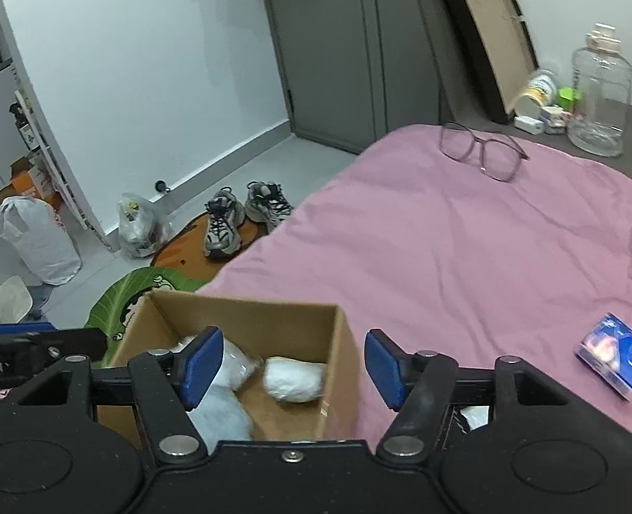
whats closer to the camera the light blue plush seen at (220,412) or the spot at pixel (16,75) The light blue plush seen at (220,412).
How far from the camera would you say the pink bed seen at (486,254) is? 14.5 in.
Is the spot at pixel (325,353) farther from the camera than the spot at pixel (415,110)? Nope.
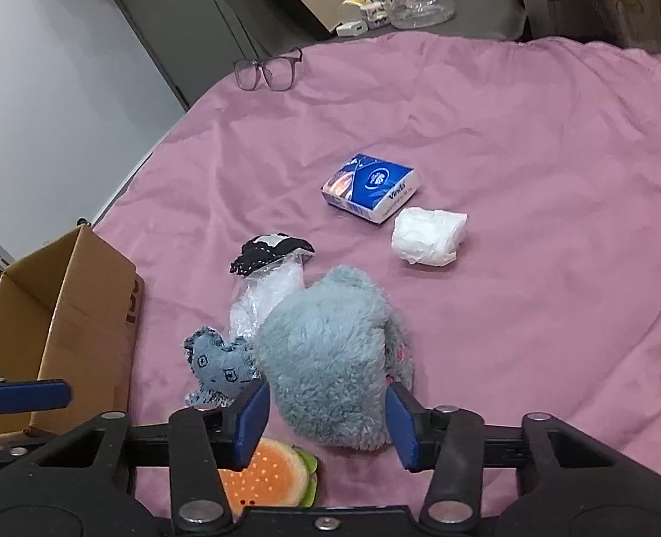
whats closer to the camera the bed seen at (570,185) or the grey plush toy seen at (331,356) The grey plush toy.
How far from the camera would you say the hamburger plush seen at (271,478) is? 8.2 in.
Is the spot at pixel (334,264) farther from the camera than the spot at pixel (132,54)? Nope.
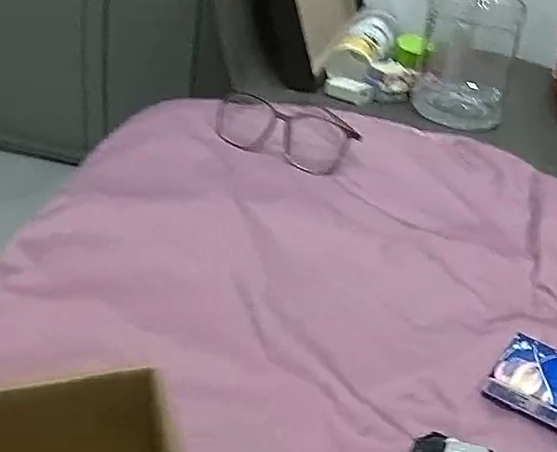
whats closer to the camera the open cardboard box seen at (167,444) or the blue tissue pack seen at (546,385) The open cardboard box.
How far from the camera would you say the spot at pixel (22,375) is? 14.0 in.
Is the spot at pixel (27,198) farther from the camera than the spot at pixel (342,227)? Yep.
